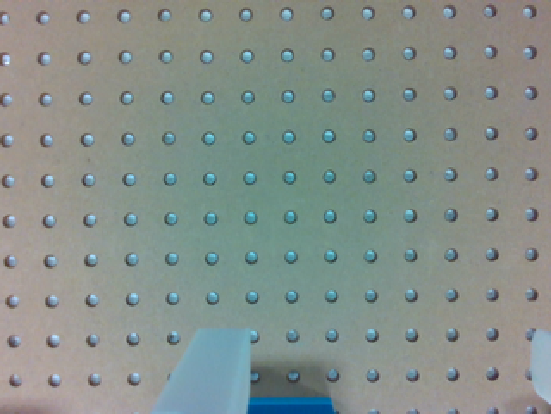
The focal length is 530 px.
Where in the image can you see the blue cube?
(291, 406)

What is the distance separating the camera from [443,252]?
33.7 centimetres

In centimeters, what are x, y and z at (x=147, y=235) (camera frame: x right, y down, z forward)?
(-8.3, 1.9, 33.7)

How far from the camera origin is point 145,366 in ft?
1.115

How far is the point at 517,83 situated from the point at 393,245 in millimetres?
127

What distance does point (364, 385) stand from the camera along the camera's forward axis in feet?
1.114

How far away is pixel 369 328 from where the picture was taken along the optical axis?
0.339 m

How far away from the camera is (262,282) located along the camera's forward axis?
1.109 ft

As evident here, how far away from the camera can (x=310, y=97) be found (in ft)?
1.096

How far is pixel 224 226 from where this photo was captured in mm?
337

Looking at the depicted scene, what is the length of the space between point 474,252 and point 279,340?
5.34 inches

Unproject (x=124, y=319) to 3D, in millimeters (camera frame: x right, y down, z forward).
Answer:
(-97, 73, 339)

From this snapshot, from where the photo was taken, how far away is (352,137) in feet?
1.099

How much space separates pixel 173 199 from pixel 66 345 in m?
0.116

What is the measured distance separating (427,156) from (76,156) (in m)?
0.222
